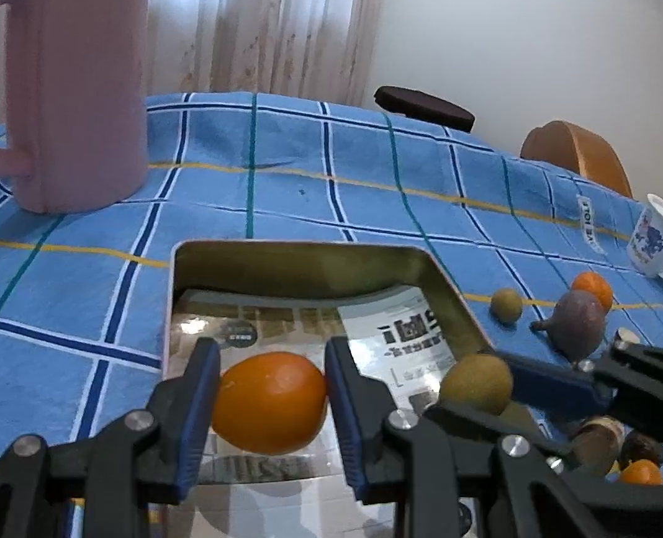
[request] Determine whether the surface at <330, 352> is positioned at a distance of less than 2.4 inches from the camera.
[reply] no
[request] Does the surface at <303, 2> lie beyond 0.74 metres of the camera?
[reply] yes
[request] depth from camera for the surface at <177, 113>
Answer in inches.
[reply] ~14.3 inches
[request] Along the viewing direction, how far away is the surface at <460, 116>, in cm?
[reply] ~192.9 centimetres
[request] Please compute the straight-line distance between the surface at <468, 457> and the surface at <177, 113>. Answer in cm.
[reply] ~40.7 centimetres
